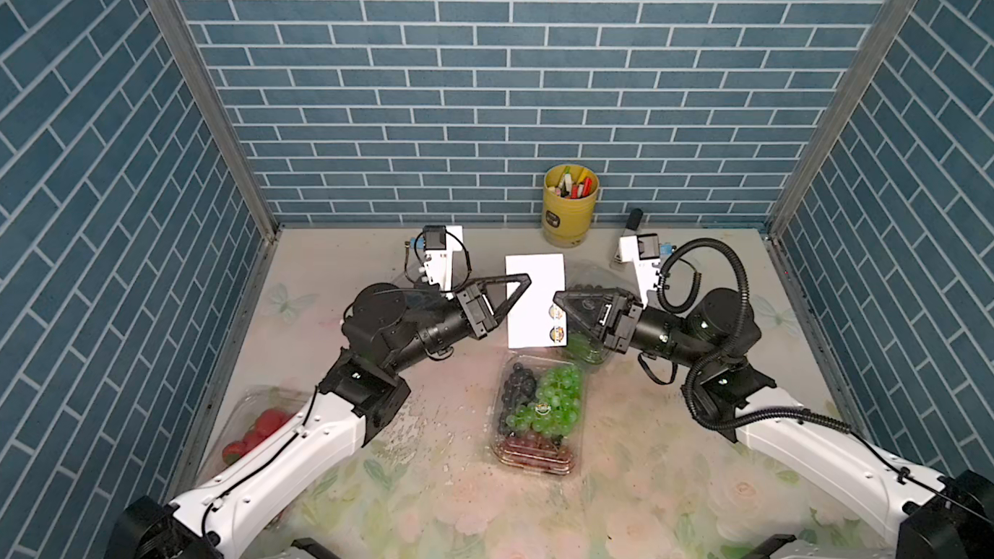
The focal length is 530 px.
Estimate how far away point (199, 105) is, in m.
0.99
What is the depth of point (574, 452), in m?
0.87
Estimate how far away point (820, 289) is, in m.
1.12
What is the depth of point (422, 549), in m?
0.80
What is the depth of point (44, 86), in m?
0.65
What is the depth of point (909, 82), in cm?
87.7
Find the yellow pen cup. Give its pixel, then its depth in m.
(569, 198), 1.094 m
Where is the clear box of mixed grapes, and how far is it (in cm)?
(540, 401), 87.2 cm
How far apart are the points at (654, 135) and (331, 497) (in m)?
0.90
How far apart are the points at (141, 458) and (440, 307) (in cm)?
58.5
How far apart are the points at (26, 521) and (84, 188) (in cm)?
41.6
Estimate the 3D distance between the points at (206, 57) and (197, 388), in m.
0.61
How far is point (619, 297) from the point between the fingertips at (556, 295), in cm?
8.0
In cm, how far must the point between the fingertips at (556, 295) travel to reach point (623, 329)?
10.1
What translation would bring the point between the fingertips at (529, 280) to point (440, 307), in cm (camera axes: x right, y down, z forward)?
-10.8, 3.1, -4.5
